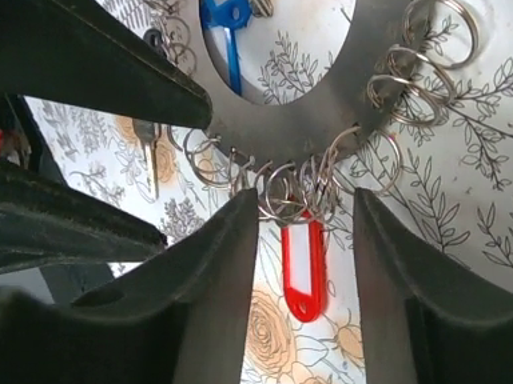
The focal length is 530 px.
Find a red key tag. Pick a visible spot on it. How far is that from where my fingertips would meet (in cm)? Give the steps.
Where the fingertips would meet: pixel (304, 200), depth ≈ 14.9 cm
Red key tag: pixel (303, 263), depth ≈ 20.5 cm
Ahead = object depth − fingertip depth = 20.5 − 14.9 = 5.6 cm
Right of the fingertips ≈ -0.1 cm
Down from the fingertips ≈ 3.2 cm
Distance = √(ahead² + right² + down²) = √(5.6² + (-0.1)² + 3.2²) = 6.5 cm
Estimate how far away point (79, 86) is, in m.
0.15
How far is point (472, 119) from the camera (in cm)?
14.7
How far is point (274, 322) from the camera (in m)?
0.23
